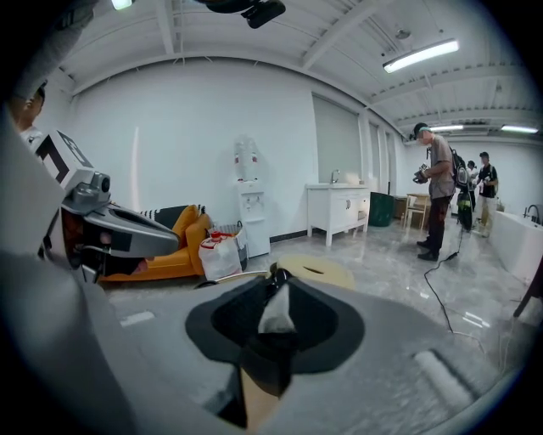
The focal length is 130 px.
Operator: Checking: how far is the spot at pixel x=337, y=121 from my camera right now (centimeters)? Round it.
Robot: About 203 cm.
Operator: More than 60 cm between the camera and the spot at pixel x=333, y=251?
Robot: yes
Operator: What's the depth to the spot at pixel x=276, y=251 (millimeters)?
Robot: Looks like 1596 mm.
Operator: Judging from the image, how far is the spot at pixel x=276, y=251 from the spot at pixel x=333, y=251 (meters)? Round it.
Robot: Just about 0.72 m.
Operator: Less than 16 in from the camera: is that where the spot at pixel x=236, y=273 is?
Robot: no
